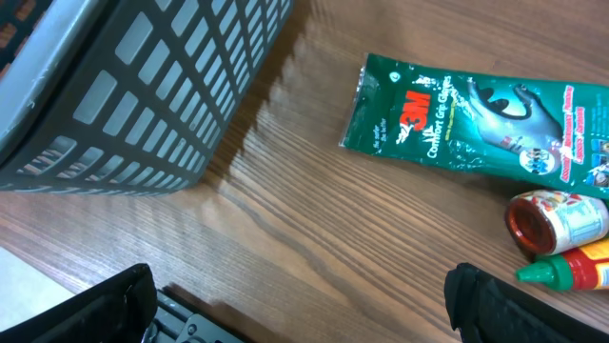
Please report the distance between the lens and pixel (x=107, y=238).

374 mm

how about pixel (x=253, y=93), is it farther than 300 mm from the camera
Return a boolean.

true

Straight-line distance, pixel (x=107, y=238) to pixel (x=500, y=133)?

478 mm

